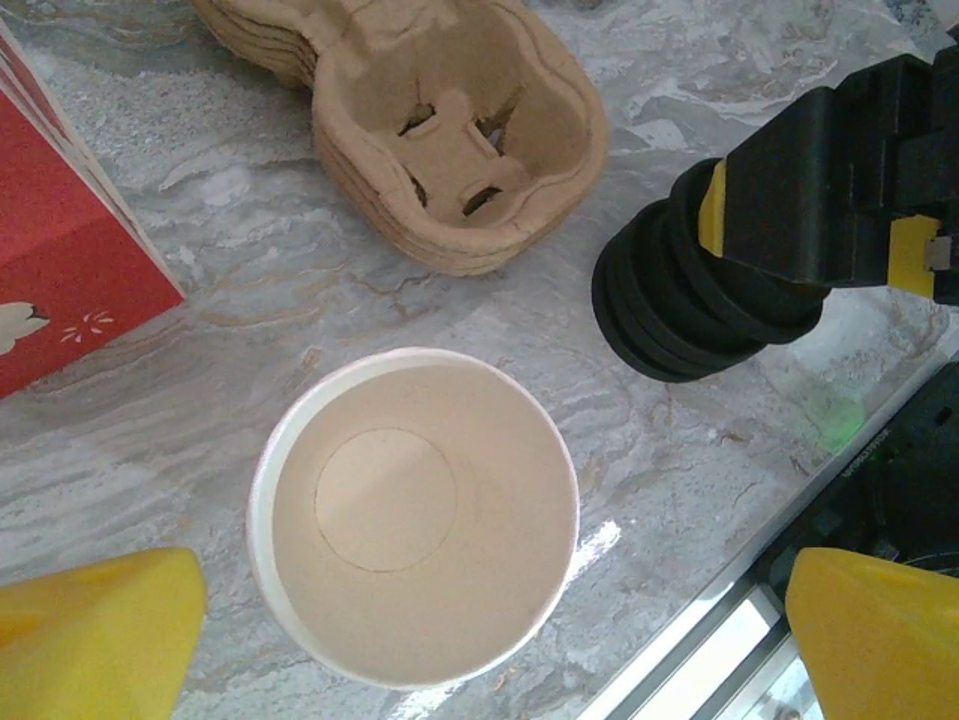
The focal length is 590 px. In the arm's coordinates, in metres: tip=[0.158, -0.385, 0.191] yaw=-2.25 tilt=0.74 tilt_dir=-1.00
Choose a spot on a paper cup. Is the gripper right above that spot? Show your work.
Paper cup: pixel (412, 510)
Where the gripper would land: (386, 535)
Gap right in the image ≈ 0.010 m
Gap up in the image ≈ 0.011 m
Image right, in the arm's axes = (cos(yaw), sin(yaw)) = (cos(-2.25), sin(-2.25)) = (-0.628, -0.778)
Image up, in the arm's axes = (-sin(yaw), cos(yaw)) = (0.778, -0.628)
Move = gap right × image right + gap up × image up = 0.010 × (-0.628, -0.778) + 0.011 × (0.778, -0.628) = (0.002, -0.015) m
New position = tip + move = (0.158, -0.385) + (0.002, -0.015) = (0.160, -0.400) m
Length of the move = √(0.002² + (-0.015)²) = 0.015 m
Lined up (within 0.02 m)? 0.015 < 0.02, so yes
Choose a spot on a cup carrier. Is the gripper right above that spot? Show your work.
Cup carrier: pixel (450, 135)
Where the gripper would land: (386, 535)
Gap right in the image ≈ 0.017 m
Gap up in the image ≈ 0.177 m
Image right, in the arm's axes = (cos(yaw), sin(yaw)) = (cos(-2.25), sin(-2.25)) = (-0.628, -0.778)
Image up, in the arm's axes = (-sin(yaw), cos(yaw)) = (0.778, -0.628)
Move = gap right × image right + gap up × image up = 0.017 × (-0.628, -0.778) + 0.177 × (0.778, -0.628) = (0.127, -0.124) m
New position = tip + move = (0.158, -0.385) + (0.127, -0.124) = (0.285, -0.509) m
Length of the move = √(0.127² + (-0.124)²) = 0.177 m
Lined up (within 0.02 m)? 0.177 ≥ 0.02, so no
